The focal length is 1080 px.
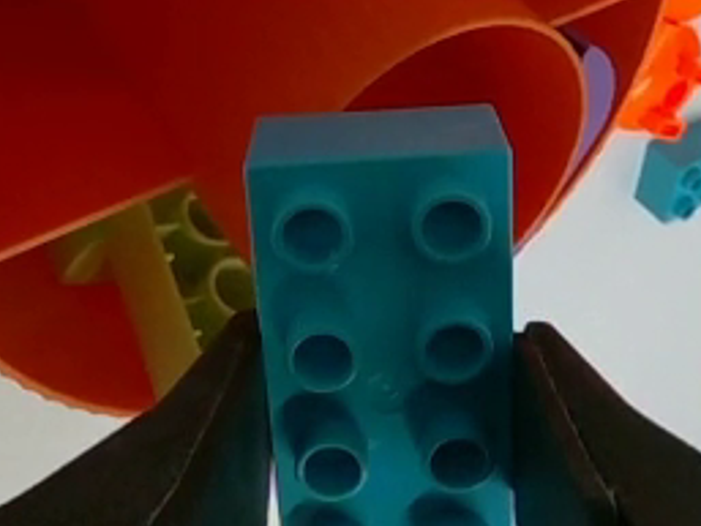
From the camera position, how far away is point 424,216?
12.4 cm

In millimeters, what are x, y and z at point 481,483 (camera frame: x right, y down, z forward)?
(17, 28, 138)

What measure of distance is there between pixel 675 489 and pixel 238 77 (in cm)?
9.6

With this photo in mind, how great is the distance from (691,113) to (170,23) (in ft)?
1.048

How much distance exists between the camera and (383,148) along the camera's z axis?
0.125 m

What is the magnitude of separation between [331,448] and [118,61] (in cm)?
8.3

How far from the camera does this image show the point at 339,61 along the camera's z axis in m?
0.149

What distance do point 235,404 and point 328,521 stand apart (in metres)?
0.039

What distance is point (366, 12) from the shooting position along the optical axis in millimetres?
152

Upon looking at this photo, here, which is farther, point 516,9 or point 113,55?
point 113,55

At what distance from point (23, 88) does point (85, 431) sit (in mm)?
200

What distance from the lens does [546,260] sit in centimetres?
45.3

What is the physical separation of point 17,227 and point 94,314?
0.157 ft

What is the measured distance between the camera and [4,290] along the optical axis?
18.7cm

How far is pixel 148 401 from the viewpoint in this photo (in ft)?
0.665

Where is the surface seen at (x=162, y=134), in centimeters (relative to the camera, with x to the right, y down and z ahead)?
(-3.0, -2.1, 17.4)

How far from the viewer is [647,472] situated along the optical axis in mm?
87

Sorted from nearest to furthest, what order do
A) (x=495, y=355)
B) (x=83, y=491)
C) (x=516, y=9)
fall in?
(x=83, y=491), (x=495, y=355), (x=516, y=9)

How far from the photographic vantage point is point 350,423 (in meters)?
0.137

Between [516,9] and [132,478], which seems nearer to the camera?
[132,478]

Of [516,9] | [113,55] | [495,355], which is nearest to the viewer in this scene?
[495,355]

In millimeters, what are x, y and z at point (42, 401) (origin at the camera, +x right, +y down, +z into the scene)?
(-94, 42, 337)

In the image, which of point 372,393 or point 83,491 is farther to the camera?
point 372,393
